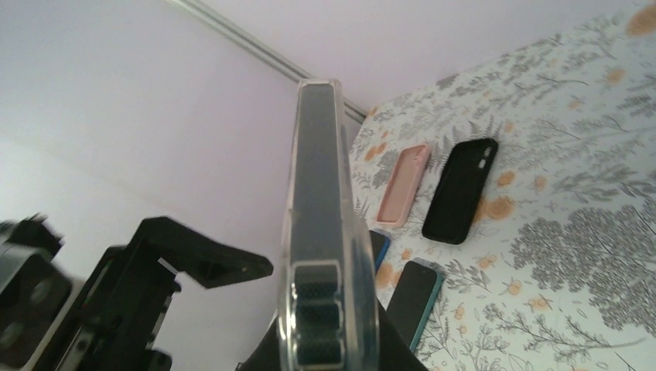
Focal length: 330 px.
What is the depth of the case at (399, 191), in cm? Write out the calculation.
Real span ≈ 15.2 cm
Opposite edges: (388, 224), (417, 145)
Span in pixels = √((417 - 388)² + (224 - 145)²) = 84 px
Depth = focal length × real span / span in pixels = 330 × 15.2 / 84 = 59.7 cm
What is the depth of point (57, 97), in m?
0.682
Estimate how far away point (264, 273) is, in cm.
21.1
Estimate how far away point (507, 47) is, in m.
0.502
